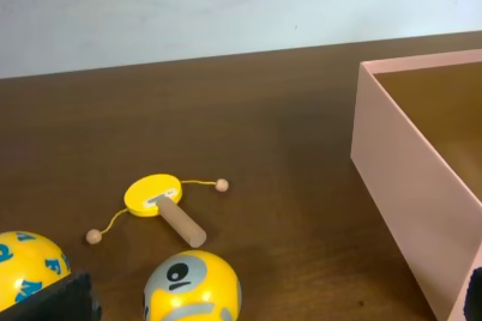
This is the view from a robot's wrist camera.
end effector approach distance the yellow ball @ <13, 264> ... 0.101 meters
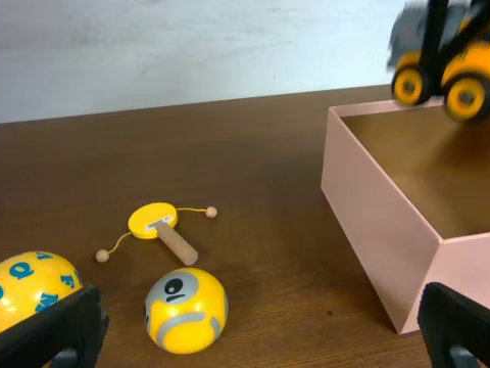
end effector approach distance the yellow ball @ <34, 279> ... 0.101 meters
